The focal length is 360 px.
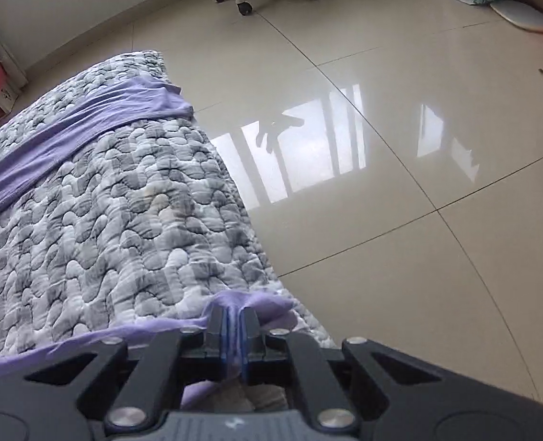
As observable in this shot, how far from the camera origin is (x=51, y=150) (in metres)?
0.30

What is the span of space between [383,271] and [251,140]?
45.7 cm

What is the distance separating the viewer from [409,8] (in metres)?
1.12

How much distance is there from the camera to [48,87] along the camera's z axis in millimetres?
1550

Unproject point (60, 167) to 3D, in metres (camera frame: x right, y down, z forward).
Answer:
(-0.190, -0.050, 0.281)

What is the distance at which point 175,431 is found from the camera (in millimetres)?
50

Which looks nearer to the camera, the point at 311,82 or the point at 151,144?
the point at 151,144

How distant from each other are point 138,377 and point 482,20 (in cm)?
145.4

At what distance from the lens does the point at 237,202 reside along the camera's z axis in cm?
27.1

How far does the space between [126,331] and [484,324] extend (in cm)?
53.2

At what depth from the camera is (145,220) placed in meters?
0.22

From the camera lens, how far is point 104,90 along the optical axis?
0.35 meters

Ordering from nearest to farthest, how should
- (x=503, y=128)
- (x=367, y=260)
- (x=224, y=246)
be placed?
(x=224, y=246) → (x=367, y=260) → (x=503, y=128)

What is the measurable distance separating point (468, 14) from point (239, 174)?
3.612ft

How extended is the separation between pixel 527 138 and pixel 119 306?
0.87 m

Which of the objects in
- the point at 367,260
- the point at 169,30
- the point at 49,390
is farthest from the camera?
the point at 169,30

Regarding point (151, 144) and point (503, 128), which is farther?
point (503, 128)

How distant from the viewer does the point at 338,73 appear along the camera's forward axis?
94.4 cm

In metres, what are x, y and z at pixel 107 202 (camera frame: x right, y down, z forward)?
(-0.115, -0.014, 0.233)

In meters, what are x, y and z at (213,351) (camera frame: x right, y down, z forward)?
(-0.016, 0.036, 0.093)

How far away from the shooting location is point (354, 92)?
2.866ft

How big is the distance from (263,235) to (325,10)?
1043 mm

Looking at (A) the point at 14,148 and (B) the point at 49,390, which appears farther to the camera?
(A) the point at 14,148
